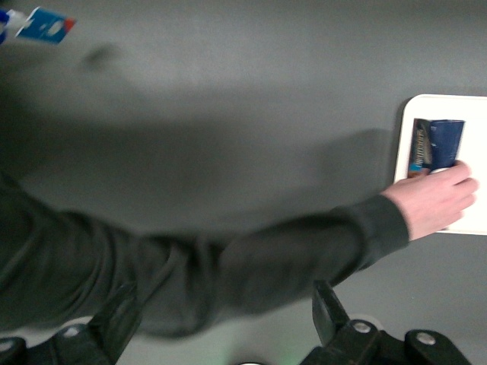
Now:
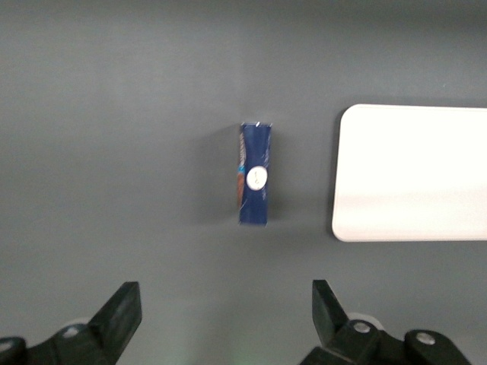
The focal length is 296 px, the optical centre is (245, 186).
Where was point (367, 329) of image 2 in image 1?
on the gripper
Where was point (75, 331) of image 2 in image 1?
on the gripper
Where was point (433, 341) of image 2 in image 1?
on the gripper
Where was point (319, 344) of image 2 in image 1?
on the gripper
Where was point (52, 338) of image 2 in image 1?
on the gripper
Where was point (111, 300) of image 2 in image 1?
on the gripper
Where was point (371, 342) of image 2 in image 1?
on the gripper
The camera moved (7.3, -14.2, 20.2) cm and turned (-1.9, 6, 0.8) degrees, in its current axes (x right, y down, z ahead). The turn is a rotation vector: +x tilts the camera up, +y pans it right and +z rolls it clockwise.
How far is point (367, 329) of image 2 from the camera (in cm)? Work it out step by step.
In image 1: it moves with the camera, so can't triangulate
Depth by eye: about 10.1 cm
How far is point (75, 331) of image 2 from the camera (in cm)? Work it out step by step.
In image 1: it moves with the camera, so can't triangulate
Depth by eye: about 10.4 cm
